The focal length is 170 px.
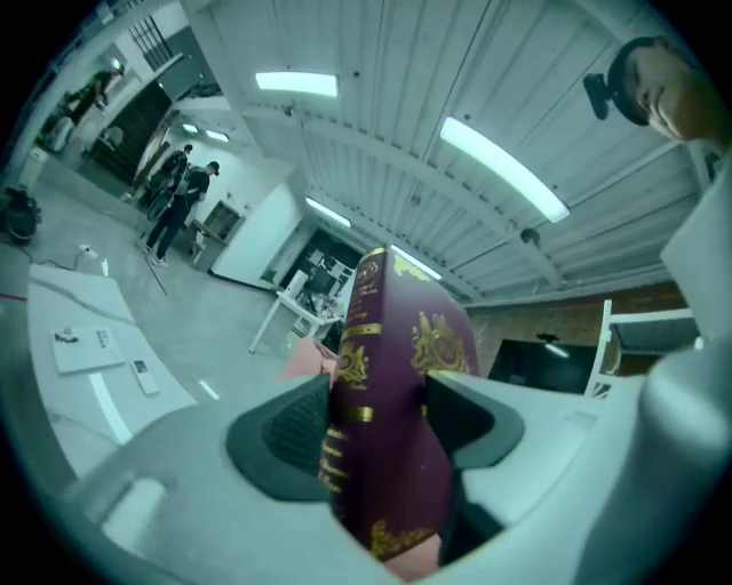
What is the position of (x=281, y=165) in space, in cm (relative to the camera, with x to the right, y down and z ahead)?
(-202.3, -272.9, 302.1)

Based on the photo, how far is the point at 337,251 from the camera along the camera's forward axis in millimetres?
5390

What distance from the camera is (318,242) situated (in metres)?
5.359

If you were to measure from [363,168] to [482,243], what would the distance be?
2229mm

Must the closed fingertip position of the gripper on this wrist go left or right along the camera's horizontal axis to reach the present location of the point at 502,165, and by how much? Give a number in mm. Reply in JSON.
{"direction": "right", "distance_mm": 961}

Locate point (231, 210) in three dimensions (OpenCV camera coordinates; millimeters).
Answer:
(-2870, -1589, 2704)

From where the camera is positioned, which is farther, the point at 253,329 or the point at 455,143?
the point at 253,329

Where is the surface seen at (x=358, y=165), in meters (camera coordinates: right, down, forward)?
(-0.254, -1.972, 2.374)

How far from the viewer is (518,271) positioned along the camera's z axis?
236.4 cm

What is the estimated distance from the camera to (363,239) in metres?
4.634

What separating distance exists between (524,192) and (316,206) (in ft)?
12.155

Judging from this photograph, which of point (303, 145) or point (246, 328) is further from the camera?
point (303, 145)

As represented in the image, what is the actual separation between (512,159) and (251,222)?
4058mm

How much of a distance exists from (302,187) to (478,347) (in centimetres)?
521.3

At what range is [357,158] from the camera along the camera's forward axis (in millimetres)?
2246

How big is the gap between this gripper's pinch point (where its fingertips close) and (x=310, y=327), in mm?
2844

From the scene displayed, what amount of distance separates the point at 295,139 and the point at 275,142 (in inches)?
29.93

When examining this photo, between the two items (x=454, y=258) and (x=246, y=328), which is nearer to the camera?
(x=246, y=328)

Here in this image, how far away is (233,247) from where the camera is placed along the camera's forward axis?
9.262ft

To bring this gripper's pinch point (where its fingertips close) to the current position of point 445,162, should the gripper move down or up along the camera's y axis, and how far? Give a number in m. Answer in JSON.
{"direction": "up", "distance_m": 1.488}

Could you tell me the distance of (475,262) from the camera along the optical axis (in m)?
2.949

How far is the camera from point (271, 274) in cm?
501.0

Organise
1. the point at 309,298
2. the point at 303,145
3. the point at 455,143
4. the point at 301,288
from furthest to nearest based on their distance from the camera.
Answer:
the point at 303,145
the point at 301,288
the point at 309,298
the point at 455,143

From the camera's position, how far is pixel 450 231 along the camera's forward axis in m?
2.662

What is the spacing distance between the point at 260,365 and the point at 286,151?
3940 millimetres

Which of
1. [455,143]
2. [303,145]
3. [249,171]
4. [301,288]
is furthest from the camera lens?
[249,171]

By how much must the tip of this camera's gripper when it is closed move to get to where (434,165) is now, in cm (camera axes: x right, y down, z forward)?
(69.1, -152.7, 161.0)
